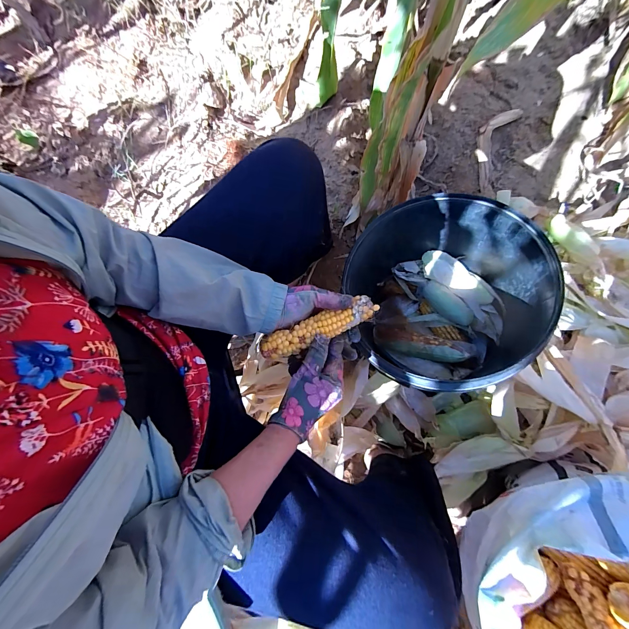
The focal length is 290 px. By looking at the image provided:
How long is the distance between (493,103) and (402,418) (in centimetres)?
103.6

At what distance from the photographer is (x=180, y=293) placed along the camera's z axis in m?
0.328

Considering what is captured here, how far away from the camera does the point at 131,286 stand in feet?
1.048

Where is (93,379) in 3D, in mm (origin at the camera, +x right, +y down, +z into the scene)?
(-147, 43, 196)

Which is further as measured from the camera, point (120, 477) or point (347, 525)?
point (347, 525)

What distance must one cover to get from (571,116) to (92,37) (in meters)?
1.668

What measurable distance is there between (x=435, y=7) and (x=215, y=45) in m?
1.061

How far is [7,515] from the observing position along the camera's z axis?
0.143 metres

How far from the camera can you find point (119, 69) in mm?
1020

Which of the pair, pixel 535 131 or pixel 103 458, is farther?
pixel 535 131

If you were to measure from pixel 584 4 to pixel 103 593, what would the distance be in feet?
6.255

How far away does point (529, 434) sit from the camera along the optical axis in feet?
2.008

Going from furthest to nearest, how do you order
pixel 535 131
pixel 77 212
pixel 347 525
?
pixel 535 131 → pixel 347 525 → pixel 77 212

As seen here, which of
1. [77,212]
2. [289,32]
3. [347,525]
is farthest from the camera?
[289,32]

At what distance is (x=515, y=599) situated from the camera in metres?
0.330

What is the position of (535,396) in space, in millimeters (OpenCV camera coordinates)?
(457, 170, 609)

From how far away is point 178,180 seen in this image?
894mm

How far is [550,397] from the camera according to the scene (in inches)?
21.97

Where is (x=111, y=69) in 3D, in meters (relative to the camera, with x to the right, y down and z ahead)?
(-0.703, -0.849, 1.017)

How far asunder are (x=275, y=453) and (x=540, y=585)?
0.333 m

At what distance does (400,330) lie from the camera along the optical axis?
67.8cm

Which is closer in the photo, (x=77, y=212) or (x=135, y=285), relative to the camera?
(x=77, y=212)

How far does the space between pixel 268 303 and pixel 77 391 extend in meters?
0.216
